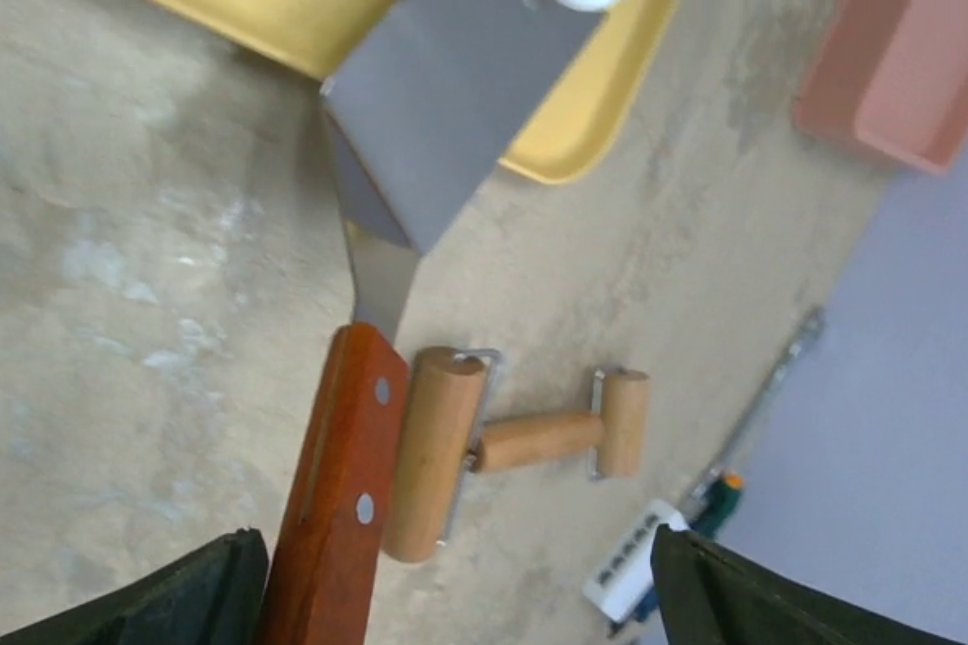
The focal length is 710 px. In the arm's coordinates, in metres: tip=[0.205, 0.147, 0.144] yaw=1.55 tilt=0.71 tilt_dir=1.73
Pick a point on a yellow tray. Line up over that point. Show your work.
Yellow tray: pixel (300, 31)
Where the gripper would land: (191, 275)
Error right in the image ≈ 0.051 m
Error up in the image ≈ 0.066 m
Image right, in the arm's axes = (cos(yaw), sin(yaw)) = (cos(1.55), sin(1.55)) = (0.021, 1.000)
Image up, in the arm's axes = (-sin(yaw), cos(yaw)) = (-1.000, 0.021)
Move = error right * image right + error up * image up = 0.051 * (0.021, 1.000) + 0.066 * (-1.000, 0.021) = (-0.065, 0.052) m
Target = tip + move = (0.205, 0.147) + (-0.065, 0.052) = (0.140, 0.199) m
Distance to move = sqrt((-0.065)^2 + 0.052^2) = 0.083 m
Lined up already (within 0.02 m)? 0.083 >= 0.02, so no
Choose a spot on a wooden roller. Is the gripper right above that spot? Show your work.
Wooden roller: pixel (448, 376)
Where the gripper would land: (191, 275)
Error right in the image ≈ 0.085 m
Error up in the image ≈ -0.069 m
Image right, in the arm's axes = (cos(yaw), sin(yaw)) = (cos(1.55), sin(1.55)) = (0.021, 1.000)
Image up, in the arm's axes = (-sin(yaw), cos(yaw)) = (-1.000, 0.021)
Move = error right * image right + error up * image up = 0.085 * (0.021, 1.000) + (-0.069) * (-1.000, 0.021) = (0.071, 0.084) m
Target = tip + move = (0.205, 0.147) + (0.071, 0.084) = (0.276, 0.231) m
Distance to move = sqrt(0.071^2 + 0.084^2) = 0.110 m
Lined up (within 0.02 m)? 0.110 >= 0.02, so no
